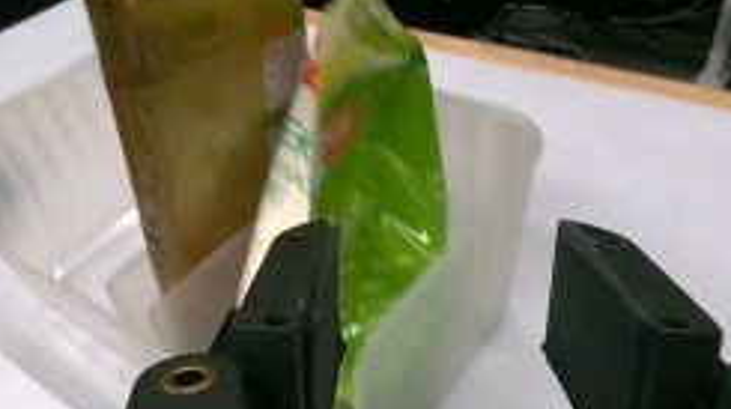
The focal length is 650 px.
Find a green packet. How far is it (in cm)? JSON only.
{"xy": [356, 162], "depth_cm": 21.4}
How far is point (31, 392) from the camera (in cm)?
29.1
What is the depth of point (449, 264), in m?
0.200
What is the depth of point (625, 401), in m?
0.078
